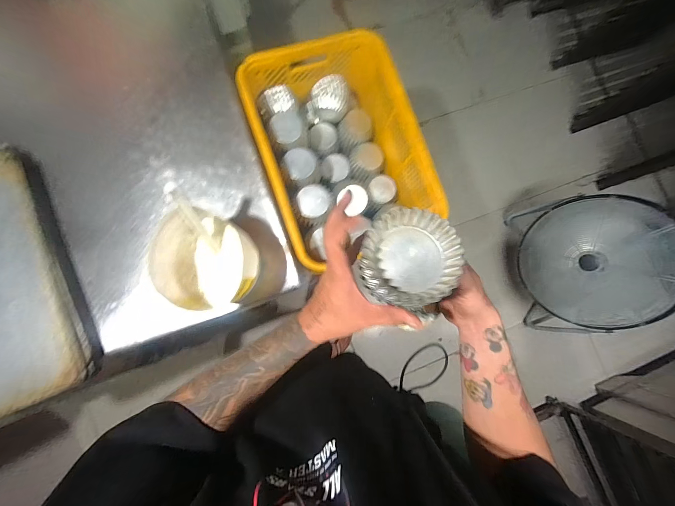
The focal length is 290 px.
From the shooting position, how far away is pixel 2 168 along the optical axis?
1.810ft

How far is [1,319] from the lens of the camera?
0.526m

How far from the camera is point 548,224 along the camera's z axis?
1.254m

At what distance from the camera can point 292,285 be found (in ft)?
2.037

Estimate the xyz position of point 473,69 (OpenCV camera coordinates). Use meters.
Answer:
(0.744, -1.001, 1.565)

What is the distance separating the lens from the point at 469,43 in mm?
1544

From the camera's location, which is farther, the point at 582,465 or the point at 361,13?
the point at 361,13

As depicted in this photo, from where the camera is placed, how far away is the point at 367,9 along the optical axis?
1.584 m

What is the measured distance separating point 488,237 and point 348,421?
4.721ft

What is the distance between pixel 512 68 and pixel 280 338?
1920 millimetres

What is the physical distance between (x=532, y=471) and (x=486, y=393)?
0.294 feet

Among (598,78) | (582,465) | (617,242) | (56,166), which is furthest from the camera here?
(598,78)

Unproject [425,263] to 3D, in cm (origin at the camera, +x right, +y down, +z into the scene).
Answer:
(9.9, 1.2, 32.3)

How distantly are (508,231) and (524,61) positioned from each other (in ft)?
3.033

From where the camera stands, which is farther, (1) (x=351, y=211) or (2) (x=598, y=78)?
(2) (x=598, y=78)

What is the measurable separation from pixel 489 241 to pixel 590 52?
43.81 inches

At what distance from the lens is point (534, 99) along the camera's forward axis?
5.081 ft

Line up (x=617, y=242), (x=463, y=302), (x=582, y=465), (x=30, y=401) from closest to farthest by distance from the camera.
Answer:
(x=463, y=302)
(x=30, y=401)
(x=617, y=242)
(x=582, y=465)

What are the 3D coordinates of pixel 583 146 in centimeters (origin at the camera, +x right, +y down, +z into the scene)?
(130.2, -56.2, 151.7)

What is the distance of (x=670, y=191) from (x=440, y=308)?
5.589 feet

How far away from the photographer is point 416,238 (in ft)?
1.078

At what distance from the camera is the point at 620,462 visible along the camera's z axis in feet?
3.837

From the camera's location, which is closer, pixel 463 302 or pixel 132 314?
pixel 463 302
